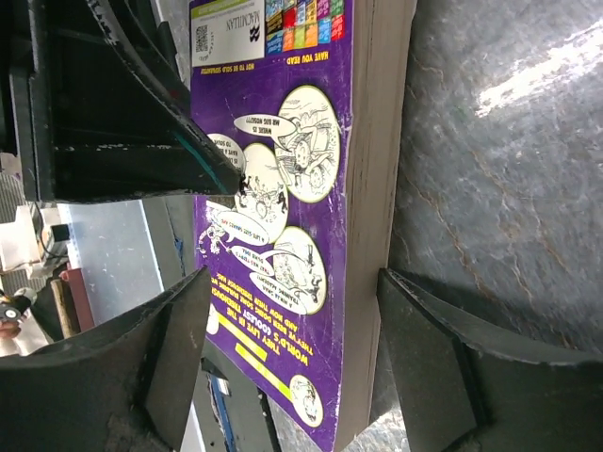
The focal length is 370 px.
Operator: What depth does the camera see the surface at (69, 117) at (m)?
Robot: 0.138 m or so.
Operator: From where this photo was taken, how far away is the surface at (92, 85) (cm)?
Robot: 13.5 cm, roughly.
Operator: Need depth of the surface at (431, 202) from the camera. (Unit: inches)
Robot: Depth: 5.2 in.
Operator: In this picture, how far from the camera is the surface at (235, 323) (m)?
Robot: Its depth is about 0.207 m.
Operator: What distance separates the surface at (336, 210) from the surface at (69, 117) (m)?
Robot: That's roughly 0.107 m.
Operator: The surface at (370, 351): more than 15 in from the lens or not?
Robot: Nope
